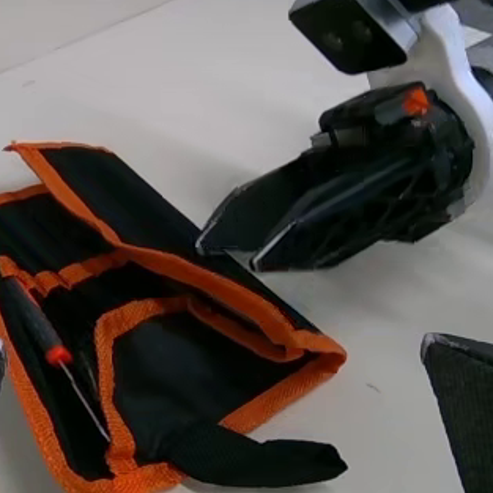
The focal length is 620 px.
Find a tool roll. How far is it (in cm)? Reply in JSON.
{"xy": [188, 353], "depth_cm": 23.9}
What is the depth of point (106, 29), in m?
0.507
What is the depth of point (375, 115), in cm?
24.3
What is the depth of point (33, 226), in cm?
27.6
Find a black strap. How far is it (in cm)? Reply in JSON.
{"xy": [219, 455], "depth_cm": 20.7}
